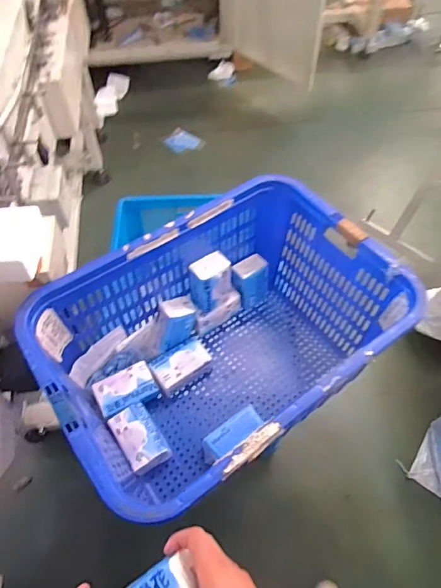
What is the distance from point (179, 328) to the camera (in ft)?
3.61

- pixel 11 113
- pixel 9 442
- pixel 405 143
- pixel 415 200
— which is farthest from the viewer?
pixel 405 143

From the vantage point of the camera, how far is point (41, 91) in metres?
1.46

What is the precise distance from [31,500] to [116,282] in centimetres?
102.2

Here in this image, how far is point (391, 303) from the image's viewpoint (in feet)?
3.08

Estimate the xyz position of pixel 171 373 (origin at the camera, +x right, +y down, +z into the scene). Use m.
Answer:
(-0.121, 0.194, 1.069)

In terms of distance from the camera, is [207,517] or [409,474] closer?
[207,517]

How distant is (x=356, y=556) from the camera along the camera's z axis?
1.30 metres

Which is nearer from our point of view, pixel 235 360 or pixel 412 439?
pixel 235 360

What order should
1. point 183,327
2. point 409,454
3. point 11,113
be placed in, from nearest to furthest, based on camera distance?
point 183,327 < point 11,113 < point 409,454

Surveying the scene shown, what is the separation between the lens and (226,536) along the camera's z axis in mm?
1318

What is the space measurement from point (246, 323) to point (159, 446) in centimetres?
41.5

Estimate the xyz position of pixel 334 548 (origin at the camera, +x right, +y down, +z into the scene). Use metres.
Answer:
(0.343, 0.767, 1.318)

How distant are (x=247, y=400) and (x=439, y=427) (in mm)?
773

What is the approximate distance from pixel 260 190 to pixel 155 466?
689 millimetres

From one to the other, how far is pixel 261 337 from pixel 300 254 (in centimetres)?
25.5

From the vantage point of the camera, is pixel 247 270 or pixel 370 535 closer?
pixel 247 270

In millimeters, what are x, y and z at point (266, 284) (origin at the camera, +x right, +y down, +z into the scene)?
(134, -28, 1265)

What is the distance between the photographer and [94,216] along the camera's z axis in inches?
95.24

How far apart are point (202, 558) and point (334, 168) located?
2.36 metres

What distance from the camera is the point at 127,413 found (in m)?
1.02

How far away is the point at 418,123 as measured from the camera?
8.441 ft

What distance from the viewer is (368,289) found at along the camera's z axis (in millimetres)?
978
